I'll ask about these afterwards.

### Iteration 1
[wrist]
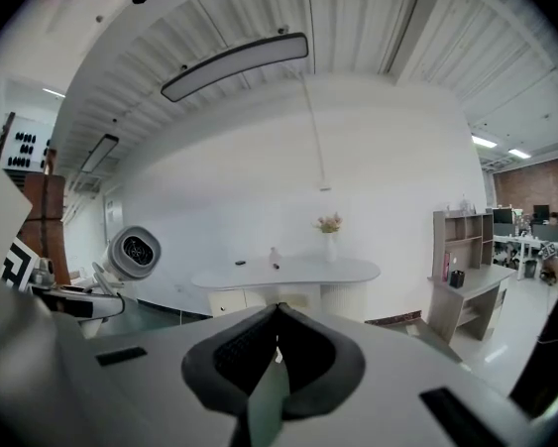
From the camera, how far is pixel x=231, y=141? 1.35 metres

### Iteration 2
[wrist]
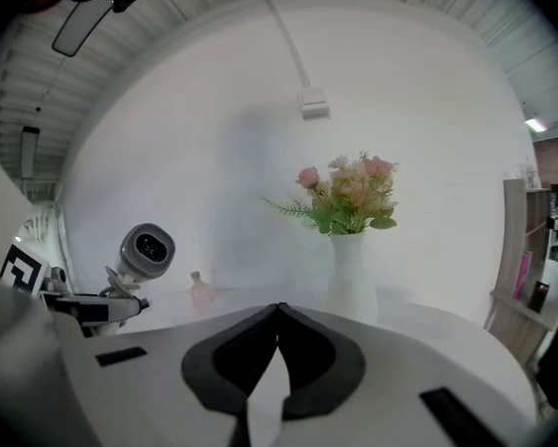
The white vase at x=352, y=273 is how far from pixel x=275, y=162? 0.38 metres
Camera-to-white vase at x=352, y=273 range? 0.20 metres
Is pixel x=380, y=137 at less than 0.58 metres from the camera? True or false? true
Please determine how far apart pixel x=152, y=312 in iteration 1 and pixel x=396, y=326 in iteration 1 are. 2.91 metres
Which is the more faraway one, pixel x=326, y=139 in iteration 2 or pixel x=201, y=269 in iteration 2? pixel x=201, y=269 in iteration 2
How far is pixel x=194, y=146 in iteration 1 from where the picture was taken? 1.45 metres
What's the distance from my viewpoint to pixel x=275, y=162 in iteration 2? 0.45 metres
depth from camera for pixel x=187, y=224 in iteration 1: 1.47 metres
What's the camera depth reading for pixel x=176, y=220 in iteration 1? 1.50 metres
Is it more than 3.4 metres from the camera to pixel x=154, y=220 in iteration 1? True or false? false
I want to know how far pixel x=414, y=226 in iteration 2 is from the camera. 0.39 metres
